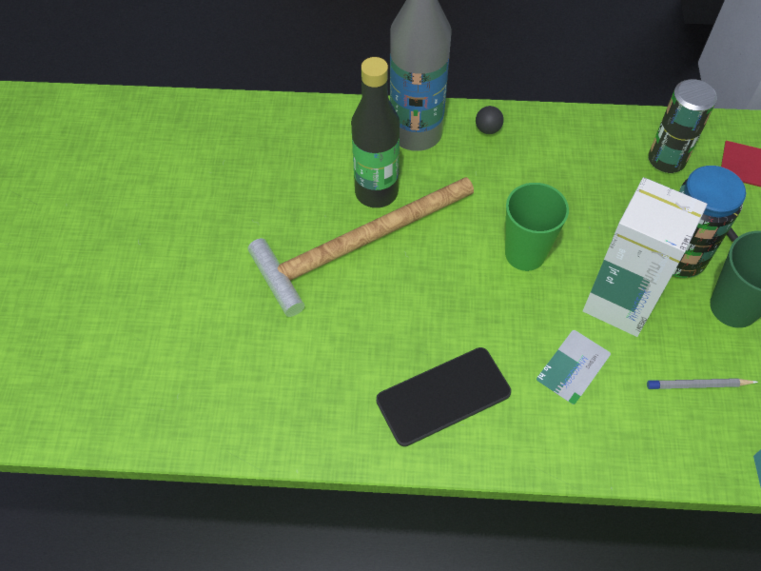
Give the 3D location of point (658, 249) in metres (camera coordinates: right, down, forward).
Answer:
(0.294, -0.038, 0.891)

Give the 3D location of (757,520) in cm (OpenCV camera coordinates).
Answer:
(72.1, 44.8, 161.2)

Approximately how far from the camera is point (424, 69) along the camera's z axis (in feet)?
3.46

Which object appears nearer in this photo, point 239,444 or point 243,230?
point 239,444

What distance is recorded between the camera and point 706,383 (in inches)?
39.18

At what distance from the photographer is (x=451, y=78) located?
86.70 inches

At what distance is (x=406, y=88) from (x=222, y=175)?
0.934 ft

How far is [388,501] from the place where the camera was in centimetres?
163.5

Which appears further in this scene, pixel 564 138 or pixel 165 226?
pixel 564 138

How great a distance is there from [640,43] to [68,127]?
1.61m

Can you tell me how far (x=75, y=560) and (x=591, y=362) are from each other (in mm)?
1085

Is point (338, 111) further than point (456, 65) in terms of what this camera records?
No

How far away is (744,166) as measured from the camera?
116.9 centimetres

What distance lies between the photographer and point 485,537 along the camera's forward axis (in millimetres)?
1599

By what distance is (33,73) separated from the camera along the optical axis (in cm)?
222.0

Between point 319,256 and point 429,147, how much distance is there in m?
0.25

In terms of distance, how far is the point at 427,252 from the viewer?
3.620 ft

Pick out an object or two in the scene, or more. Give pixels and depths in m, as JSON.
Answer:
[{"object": "ball", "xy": [489, 120], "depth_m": 1.173}, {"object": "hammer", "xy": [345, 244], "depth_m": 1.083}]
